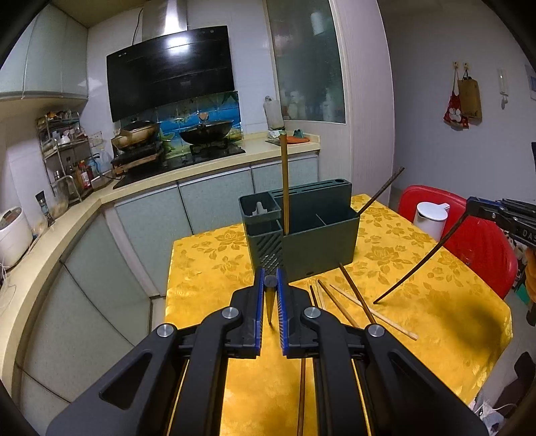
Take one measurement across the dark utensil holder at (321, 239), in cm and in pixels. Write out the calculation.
Physical span ~ 17.5 cm
Edge pixels: (294, 186), (312, 275)
Span in pixels = sqrt((312 - 294)**2 + (275 - 186)**2) = 91 px
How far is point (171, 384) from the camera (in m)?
0.045
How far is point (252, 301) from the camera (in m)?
0.087
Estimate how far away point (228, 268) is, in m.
0.447
